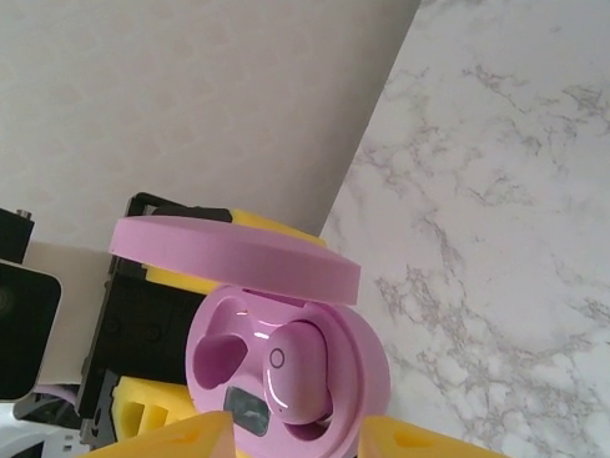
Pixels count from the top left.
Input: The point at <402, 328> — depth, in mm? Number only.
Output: 547
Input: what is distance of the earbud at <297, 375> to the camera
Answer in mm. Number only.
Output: 99
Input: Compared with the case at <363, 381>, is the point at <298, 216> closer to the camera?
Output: no
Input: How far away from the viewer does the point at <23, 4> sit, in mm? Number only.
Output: 534
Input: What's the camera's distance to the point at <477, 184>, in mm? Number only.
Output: 507
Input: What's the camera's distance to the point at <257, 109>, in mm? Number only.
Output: 695
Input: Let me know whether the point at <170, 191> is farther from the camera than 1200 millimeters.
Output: no
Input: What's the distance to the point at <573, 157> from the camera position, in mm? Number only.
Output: 424
